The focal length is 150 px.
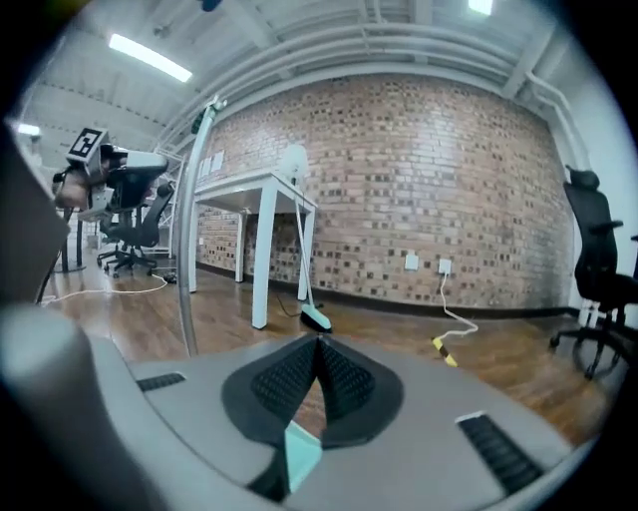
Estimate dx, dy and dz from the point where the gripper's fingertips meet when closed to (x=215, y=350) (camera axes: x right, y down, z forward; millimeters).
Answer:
(-382, 311, 337)

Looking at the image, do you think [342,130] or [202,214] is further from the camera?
[202,214]

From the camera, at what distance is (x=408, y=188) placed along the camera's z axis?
0.936 meters

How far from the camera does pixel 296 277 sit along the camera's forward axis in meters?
1.229

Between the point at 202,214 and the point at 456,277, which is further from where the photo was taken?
the point at 202,214

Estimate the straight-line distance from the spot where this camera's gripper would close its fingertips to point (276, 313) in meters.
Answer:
0.846

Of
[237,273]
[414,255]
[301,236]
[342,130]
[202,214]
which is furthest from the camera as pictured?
[202,214]

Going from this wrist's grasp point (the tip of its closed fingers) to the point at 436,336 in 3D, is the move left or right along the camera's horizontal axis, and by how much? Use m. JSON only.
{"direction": "right", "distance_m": 0.648}

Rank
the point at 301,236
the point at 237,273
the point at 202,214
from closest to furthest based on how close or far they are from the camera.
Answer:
1. the point at 301,236
2. the point at 237,273
3. the point at 202,214

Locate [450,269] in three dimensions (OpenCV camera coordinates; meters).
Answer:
(0.915, 0.108, 0.847)

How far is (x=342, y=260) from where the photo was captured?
110.3 centimetres

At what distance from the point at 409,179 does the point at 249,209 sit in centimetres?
126.3

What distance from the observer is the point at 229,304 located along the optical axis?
0.867 meters

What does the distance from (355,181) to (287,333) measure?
3.627 ft

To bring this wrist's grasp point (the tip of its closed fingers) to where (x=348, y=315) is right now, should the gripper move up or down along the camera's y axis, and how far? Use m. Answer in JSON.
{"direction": "down", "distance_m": 0.343}

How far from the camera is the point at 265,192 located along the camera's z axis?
0.630 m

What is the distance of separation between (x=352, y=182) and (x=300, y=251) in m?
0.679

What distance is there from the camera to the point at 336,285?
1.118 m

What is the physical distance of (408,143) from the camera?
0.907m

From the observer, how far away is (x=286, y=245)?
1.255 m

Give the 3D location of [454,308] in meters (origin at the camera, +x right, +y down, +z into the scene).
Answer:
(0.973, 0.391, 0.826)

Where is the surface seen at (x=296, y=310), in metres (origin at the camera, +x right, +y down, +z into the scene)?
(-0.143, 0.364, 0.928)

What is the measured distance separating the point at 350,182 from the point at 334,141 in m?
0.424

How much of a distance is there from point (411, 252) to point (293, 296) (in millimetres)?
951

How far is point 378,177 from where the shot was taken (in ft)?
3.289

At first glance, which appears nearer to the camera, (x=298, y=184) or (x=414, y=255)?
(x=414, y=255)

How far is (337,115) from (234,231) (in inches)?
59.64
